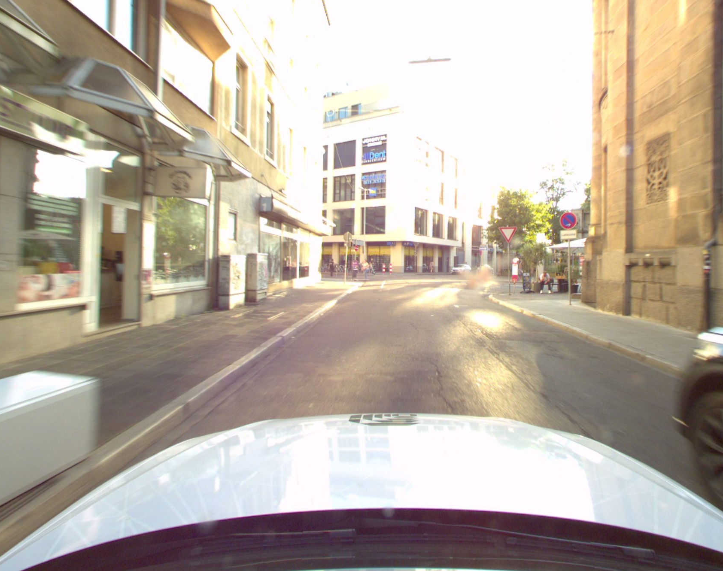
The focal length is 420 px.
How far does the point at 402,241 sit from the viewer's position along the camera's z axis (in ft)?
165

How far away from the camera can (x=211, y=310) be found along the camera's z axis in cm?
1092

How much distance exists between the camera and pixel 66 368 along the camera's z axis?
211 inches

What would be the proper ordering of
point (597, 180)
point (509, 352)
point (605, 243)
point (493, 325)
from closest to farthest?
1. point (509, 352)
2. point (493, 325)
3. point (605, 243)
4. point (597, 180)

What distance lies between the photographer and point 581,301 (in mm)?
14797

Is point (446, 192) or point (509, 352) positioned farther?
point (446, 192)

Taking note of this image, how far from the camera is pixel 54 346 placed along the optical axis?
6238 mm

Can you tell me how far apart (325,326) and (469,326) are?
334 cm

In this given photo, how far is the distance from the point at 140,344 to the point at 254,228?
8149 mm

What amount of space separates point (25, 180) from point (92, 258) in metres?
1.64

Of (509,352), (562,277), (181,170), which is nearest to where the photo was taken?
(509,352)

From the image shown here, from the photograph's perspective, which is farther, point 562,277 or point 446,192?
point 446,192

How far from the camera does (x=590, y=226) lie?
13.7m

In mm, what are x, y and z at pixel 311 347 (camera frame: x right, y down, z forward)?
(-852, 1060, 7445)

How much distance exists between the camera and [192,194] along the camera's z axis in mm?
8279

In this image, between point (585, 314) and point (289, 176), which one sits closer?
point (585, 314)

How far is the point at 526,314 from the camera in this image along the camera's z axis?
12.4m

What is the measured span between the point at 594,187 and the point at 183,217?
13928mm

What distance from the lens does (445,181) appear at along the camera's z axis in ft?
187

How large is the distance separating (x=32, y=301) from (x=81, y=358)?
3.54 feet

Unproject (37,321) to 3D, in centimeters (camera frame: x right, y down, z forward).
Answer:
(-444, 48, 596)

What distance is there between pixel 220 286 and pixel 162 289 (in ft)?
8.46

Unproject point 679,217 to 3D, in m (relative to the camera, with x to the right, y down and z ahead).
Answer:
(7.05, -1.50, 8.85)
